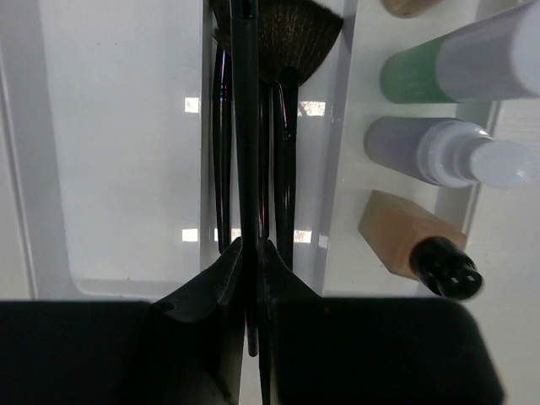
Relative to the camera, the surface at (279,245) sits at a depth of 22.2 cm.
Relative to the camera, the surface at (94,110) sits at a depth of 20.7 cm.
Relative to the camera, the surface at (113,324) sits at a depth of 3.9 cm.
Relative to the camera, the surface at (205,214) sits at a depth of 22.3 cm.
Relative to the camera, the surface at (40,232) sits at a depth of 21.6 cm.
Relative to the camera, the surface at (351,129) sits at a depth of 21.2 cm.
